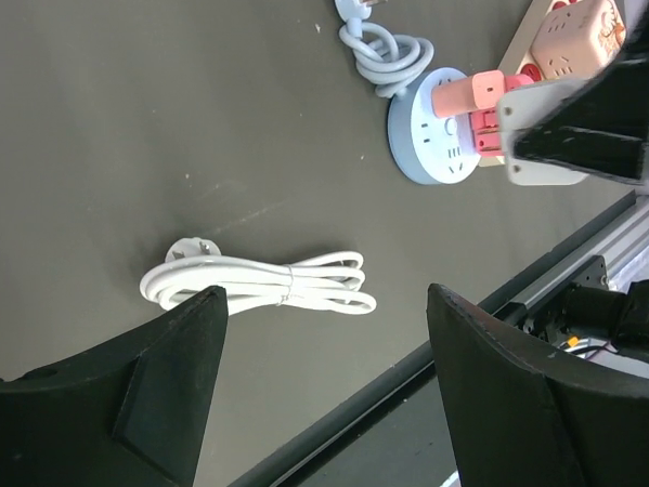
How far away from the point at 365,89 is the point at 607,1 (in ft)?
0.808

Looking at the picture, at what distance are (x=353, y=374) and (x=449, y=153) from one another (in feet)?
0.707

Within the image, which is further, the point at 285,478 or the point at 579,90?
the point at 285,478

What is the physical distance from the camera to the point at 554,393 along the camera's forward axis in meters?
0.065

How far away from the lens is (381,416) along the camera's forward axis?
401 millimetres

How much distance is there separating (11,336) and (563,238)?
0.584 metres

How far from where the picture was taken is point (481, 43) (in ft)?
1.408

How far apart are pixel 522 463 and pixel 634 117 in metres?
0.224

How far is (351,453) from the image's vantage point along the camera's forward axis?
38.2cm

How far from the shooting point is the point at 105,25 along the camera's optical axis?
24.9 cm

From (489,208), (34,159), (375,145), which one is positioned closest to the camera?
(34,159)

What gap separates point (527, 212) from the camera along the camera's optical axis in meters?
0.498

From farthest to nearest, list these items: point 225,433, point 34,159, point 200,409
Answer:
point 225,433, point 34,159, point 200,409

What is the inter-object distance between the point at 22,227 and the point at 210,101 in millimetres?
138

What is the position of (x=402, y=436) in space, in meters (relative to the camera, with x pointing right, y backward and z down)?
(0.076, -0.413, 0.189)

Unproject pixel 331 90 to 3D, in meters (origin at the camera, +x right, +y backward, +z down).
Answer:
(0.005, -0.338, -0.123)

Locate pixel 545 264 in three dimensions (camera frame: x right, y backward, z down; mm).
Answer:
(283, -539, 27)

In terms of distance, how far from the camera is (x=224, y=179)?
297 mm

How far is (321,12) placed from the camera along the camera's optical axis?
327 millimetres

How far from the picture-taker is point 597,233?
2.027 feet

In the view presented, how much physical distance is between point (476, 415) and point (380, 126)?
30.5cm

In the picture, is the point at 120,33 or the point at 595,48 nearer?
the point at 120,33
